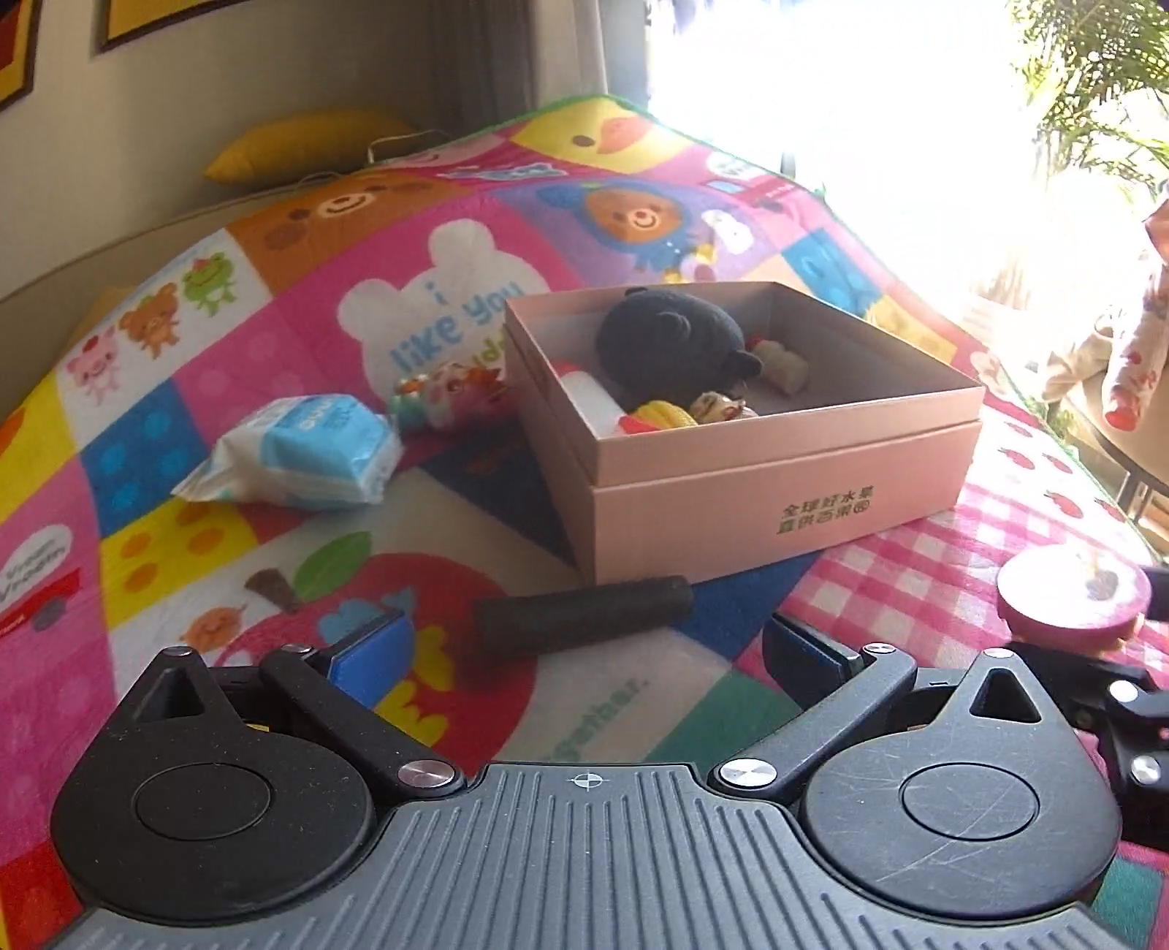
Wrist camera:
> What is the distance between the small colourful toy located at (446, 393) and the tissue pack located at (307, 453), measured point to point? A rough figure will do.
Looks like 0.09 meters.
> Before I do anything, I need to know how wide the black cylinder is. A rough figure will do.
Around 0.02 meters, I'd say.
> Please compute the straight-line distance between the black cylinder located at (586, 609) and the box located at (732, 503). A rough figure will do.
~0.06 meters
> The small colourful toy and the cartoon play mat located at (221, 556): which of them is farther from the lens?
My answer is the small colourful toy.
